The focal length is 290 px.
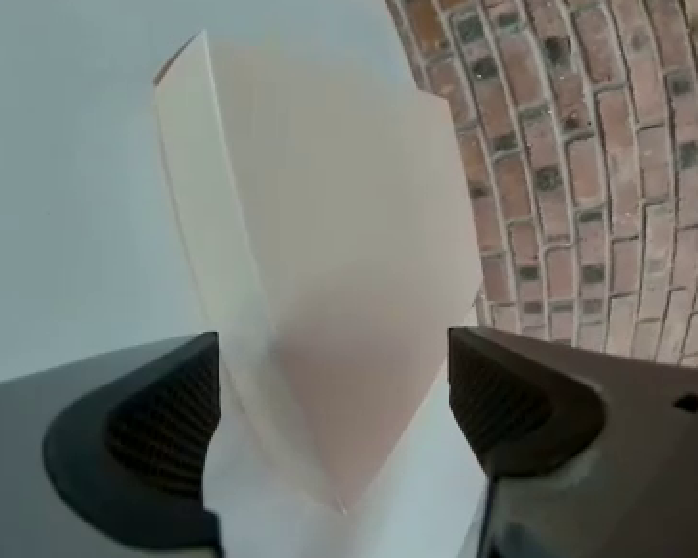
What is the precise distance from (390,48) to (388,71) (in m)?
0.053

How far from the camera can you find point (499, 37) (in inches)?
11.77

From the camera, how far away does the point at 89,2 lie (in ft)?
0.217

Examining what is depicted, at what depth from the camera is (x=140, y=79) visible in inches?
3.98

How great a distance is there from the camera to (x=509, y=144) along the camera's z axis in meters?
0.394

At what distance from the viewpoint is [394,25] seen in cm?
34.6

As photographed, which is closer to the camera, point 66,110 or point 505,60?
point 66,110

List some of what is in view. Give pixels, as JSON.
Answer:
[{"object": "board", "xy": [328, 267]}]

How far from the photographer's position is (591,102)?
0.297 m

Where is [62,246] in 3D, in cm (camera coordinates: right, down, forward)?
(-11.9, -0.5, 9.0)

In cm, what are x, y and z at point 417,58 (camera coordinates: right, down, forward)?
(11.9, -34.8, 37.1)

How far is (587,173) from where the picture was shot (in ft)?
1.182

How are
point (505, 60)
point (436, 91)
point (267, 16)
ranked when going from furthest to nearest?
point (436, 91), point (505, 60), point (267, 16)

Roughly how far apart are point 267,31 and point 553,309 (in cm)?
64.8

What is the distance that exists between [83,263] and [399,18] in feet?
1.698

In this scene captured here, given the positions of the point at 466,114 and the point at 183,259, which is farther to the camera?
the point at 466,114

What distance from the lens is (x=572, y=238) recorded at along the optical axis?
433 mm

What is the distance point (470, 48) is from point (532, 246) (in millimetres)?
351
